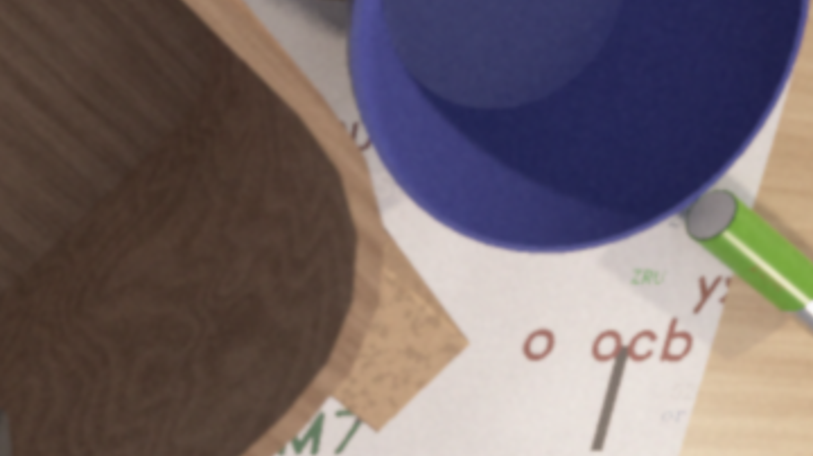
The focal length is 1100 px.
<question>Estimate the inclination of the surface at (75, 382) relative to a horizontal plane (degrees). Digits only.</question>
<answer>90</answer>
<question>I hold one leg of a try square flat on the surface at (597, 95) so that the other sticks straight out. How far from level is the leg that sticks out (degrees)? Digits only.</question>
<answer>33</answer>
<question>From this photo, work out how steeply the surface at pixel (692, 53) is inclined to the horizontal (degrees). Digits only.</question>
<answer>64</answer>
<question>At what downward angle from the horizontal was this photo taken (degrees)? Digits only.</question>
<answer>59</answer>
